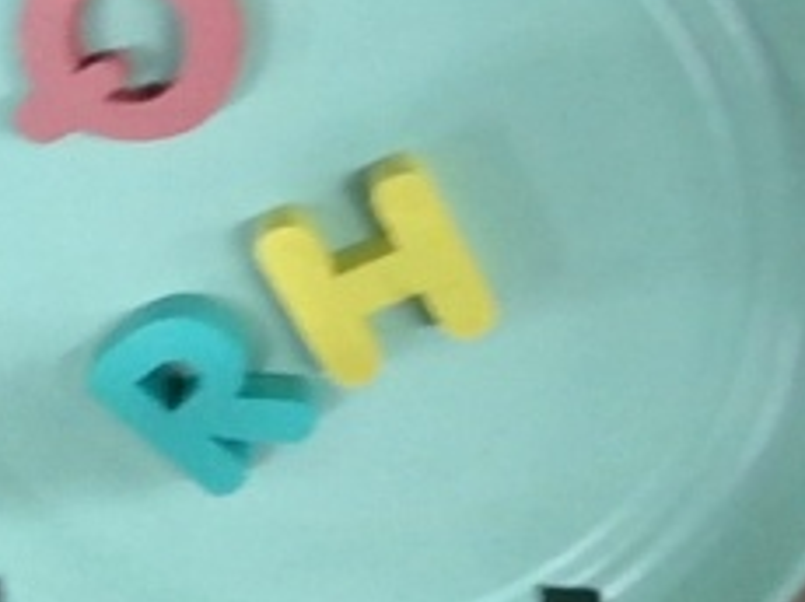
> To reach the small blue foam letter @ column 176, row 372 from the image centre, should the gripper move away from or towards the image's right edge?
Away from
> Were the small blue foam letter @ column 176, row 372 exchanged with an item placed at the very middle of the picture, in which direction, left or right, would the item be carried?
Left
